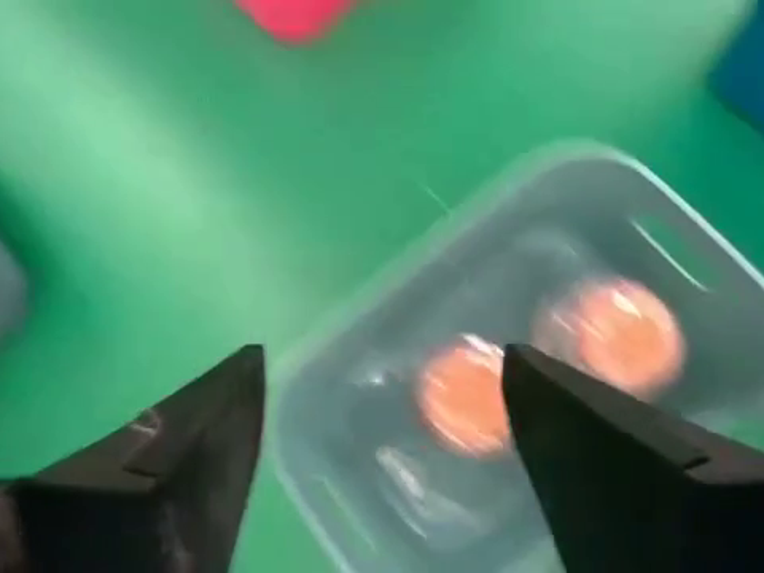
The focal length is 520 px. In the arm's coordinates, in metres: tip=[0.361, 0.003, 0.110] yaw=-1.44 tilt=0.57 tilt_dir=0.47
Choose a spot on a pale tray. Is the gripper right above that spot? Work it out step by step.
Pale tray: at (709, 271)
Spot straight below the gripper: (428, 374)
Error right in the image ≈ 0.117 m
Error up in the image ≈ 0.043 m
Image right, in the arm's axes = (cos(yaw), sin(yaw)) = (cos(-1.44), sin(-1.44)) = (0.130, -0.991)
Image up, in the arm's axes = (-sin(yaw), cos(yaw)) = (0.991, 0.130)
Move = error right × image right + error up × image up = 0.117 × (0.130, -0.991) + 0.043 × (0.991, 0.130) = (0.058, -0.110) m
Target = tip + move = (0.361, 0.003) + (0.058, -0.110) = (0.419, -0.107) m
Distance to move = √(0.058² + (-0.110)²) = 0.124 m
Lined up (within 0.02 m)? 0.124 ≥ 0.02, so no
